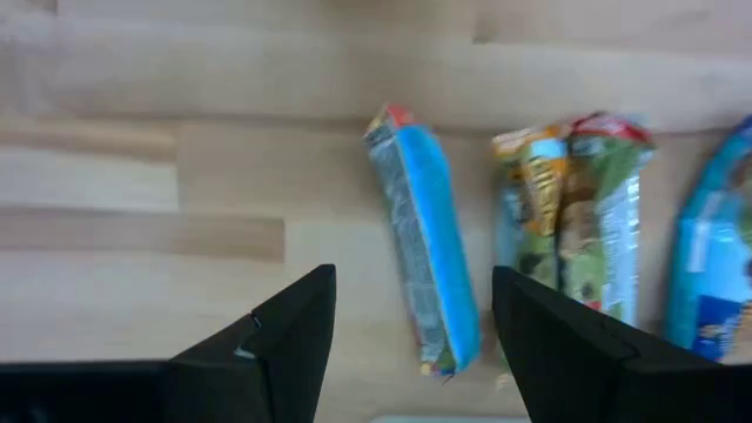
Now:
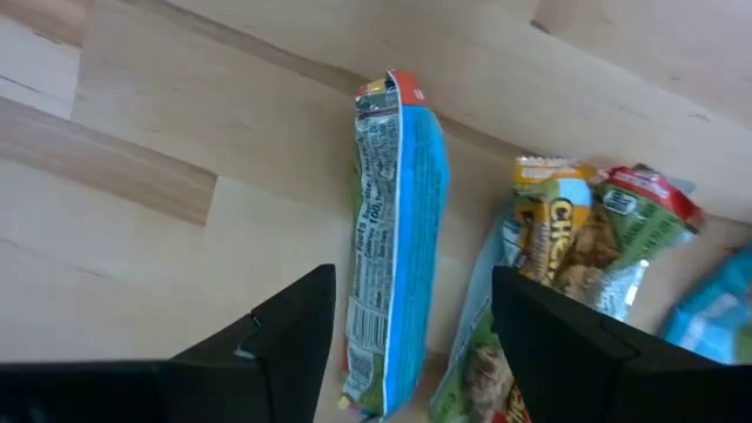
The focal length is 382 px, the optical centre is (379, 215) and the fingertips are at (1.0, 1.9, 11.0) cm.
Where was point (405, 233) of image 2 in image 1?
[428, 219]
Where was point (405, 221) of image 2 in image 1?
[425, 210]
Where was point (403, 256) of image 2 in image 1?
[432, 237]
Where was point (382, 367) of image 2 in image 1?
[444, 331]
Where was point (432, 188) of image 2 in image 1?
[438, 180]
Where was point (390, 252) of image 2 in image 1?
[421, 237]
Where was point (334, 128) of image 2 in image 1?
[356, 161]
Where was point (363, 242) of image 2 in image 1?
[401, 235]
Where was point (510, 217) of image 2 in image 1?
[508, 183]
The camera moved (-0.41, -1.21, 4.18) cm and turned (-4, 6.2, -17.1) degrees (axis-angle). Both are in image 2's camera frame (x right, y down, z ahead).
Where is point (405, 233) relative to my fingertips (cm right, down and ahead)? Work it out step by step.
In image 1: (428, 219)
Lens distortion: small
Without the rotation = (428, 219) rotated by (4, -6.2, 17.1) degrees = (388, 201)
Disparity in y = 201 - 233 = -32 px
Pixels from centre = 201 - 215 = -14 px
Depth = (focal length * move down - pixels from centre * move ahead) / disparity = (382 * (-1.21) - (-14) * 4.18) / (-32) = (-462.22 - (-58.52)) / (-32) = -403.7 / (-32) = 12.6 cm
Right of the camera = (x - centre x) * depth / focal length = (405 - 379) * 12.6 / 382 = 0.9 cm
Down from the camera = (y - centre y) * depth / focal length = (233 - 215) * 12.6 / 382 = 0.6 cm
Offset = (right, down, depth) - fingertips = (0.9, 0.6, 12.6) - (1.0, 1.9, 11.0) = (-0.1, -1.3, 1.6) cm
Is that point where the fingertips would close? no
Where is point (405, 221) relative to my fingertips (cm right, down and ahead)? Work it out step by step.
In image 1: (425, 210)
Lens distortion: small
Without the rotation = (425, 210) rotated by (4, -6.2, 17.1) degrees = (387, 191)
Disparity in y = 191 - 221 = -30 px
Pixels from centre = 191 - 215 = -24 px
Depth = (focal length * move down - pixels from centre * move ahead) / disparity = (382 * (-1.21) - (-24) * 4.18) / (-30) = (-462.22 - (-100.32)) / (-30) = -361.9 / (-30) = 12.1 cm
Right of the camera = (x - centre x) * depth / focal length = (405 - 379) * 12.1 / 382 = 0.8 cm
Down from the camera = (y - centre y) * depth / focal length = (221 - 215) * 12.1 / 382 = 0.2 cm
Offset = (right, down, depth) - fingertips = (0.8, 0.2, 12.1) - (1.0, 1.9, 11.0) = (-0.2, -1.7, 1.1) cm
Is that point where the fingertips would close? no
